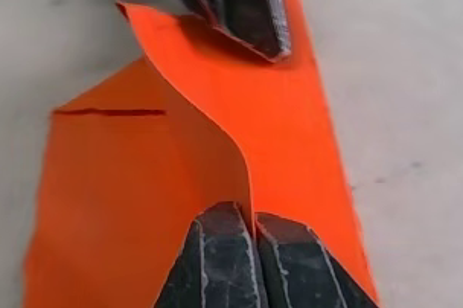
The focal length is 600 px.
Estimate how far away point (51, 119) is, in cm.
15.4
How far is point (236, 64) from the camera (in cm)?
16.5
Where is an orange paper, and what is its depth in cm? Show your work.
Location: (146, 165)
Edges: (36, 220), (335, 142)
Size in the image = sqrt((335 - 36)^2 + (220 - 142)^2) = 309 px
Physical size: about 7.5 cm
Distance from the camera = focal length * physical size / size in the image = 600 * 7.5 / 309 = 14.6 cm
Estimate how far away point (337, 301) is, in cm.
7.0
